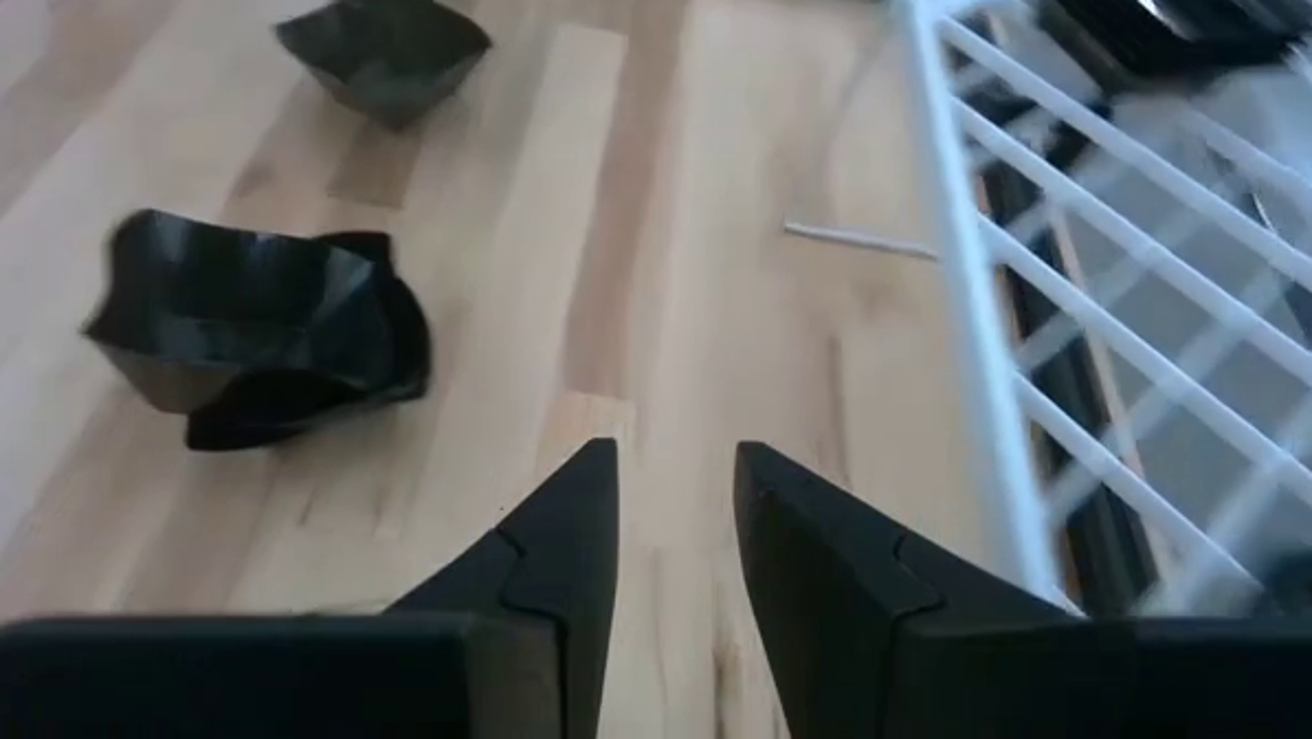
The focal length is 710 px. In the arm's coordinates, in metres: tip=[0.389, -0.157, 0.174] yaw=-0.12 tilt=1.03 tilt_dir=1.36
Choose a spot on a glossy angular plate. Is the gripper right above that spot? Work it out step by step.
Glossy angular plate: pixel (392, 47)
Going straight down, the gripper lands at: (562, 705)
Offset right in the picture ~ -0.111 m
Offset up in the picture ~ 0.304 m
Picture right, in the arm's axes = (cos(yaw), sin(yaw)) = (cos(-0.12), sin(-0.12)) = (0.993, -0.120)
Picture up, in the arm's axes = (-sin(yaw), cos(yaw)) = (0.120, 0.993)
Move = offset right * picture right + offset up * picture up = -0.111 * (0.993, -0.120) + 0.304 * (0.120, 0.993) = (-0.074, 0.315) m
New position = tip + move = (0.389, -0.157) + (-0.074, 0.315) = (0.315, 0.158) m
Length of the move = sqrt((-0.074)**2 + 0.315**2) = 0.324 m
Lined up (within 0.02 m)? 0.324 >= 0.02, so no
